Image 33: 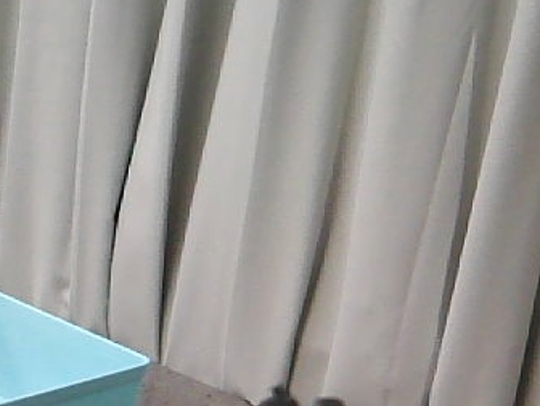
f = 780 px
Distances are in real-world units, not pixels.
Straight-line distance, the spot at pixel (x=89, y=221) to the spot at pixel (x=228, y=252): two hundred eight millimetres.
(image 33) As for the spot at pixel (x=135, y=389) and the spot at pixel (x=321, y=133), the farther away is the spot at pixel (x=321, y=133).
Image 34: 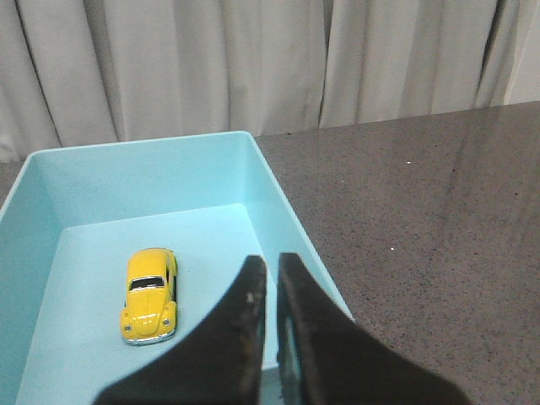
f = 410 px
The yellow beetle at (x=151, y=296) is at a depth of three hundred sixty-six millimetres.
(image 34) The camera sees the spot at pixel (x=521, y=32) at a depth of eight hundred twelve millimetres.
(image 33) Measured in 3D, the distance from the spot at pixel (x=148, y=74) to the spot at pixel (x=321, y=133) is two hundred fifty-five millimetres.
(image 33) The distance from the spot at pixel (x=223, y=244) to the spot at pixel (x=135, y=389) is two hundred forty-two millimetres.
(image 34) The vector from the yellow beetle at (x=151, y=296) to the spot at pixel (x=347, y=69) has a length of five hundred ten millimetres.
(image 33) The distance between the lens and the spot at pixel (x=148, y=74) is nine hundred fifty-nine millimetres.
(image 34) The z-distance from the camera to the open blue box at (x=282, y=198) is three hundred seventy-two millimetres.
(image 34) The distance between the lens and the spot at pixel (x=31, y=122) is six hundred two millimetres.
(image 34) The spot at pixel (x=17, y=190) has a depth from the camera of three hundred eighty-two millimetres.
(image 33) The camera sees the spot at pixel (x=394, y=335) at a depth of seven hundred fifty-seven millimetres.
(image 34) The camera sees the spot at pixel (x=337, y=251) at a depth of four hundred seventy millimetres.
